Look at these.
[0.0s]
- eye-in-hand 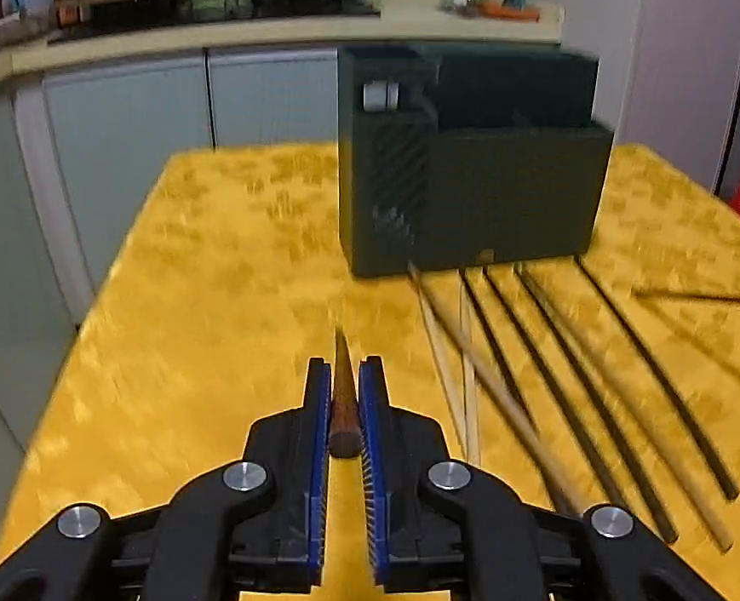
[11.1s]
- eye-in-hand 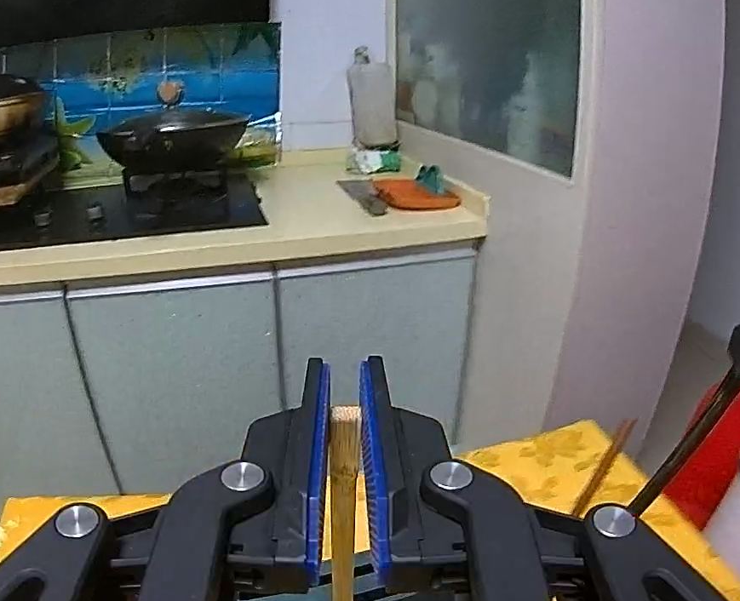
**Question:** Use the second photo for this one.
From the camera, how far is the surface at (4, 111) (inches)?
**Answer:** 30.7 inches

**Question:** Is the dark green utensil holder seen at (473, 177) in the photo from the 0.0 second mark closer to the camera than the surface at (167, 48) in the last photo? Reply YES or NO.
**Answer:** YES

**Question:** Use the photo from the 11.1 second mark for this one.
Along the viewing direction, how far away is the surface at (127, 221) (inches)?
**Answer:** 35.1 inches

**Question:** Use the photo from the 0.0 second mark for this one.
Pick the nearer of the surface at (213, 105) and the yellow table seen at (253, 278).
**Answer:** the yellow table seen at (253, 278)

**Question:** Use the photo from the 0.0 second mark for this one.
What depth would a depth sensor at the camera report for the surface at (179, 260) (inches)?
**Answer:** 16.3 inches

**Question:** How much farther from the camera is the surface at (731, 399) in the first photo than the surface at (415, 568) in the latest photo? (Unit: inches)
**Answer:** 8.6 inches

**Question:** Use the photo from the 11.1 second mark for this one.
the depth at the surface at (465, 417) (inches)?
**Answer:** 44.7 inches

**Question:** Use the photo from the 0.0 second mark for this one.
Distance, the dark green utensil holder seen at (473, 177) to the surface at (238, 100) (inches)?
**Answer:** 30.3 inches

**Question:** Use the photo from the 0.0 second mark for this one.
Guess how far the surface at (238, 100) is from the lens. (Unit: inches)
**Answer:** 38.5 inches

